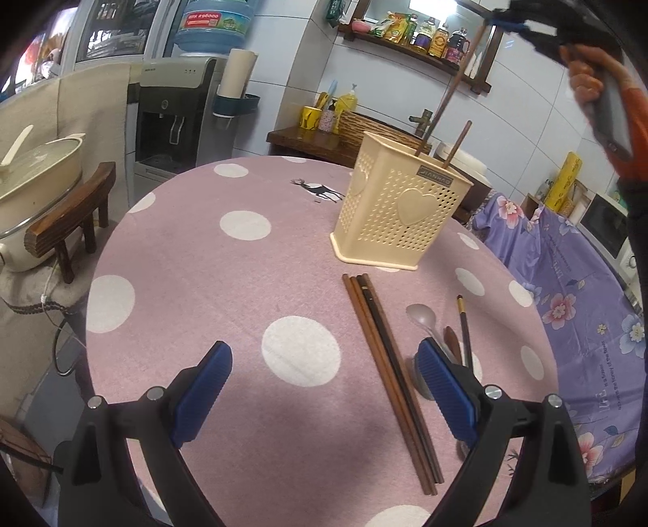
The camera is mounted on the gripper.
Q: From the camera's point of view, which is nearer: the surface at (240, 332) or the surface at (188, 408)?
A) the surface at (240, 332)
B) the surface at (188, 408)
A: B
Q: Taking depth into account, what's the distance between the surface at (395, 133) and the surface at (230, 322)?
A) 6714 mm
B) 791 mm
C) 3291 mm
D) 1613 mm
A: B
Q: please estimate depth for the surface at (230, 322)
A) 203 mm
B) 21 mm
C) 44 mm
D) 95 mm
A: A
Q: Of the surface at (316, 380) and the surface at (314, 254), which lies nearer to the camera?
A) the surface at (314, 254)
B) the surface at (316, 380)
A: B
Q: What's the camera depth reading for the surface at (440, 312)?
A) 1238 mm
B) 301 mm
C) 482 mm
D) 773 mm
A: B
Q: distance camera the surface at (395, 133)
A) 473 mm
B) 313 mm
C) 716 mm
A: C
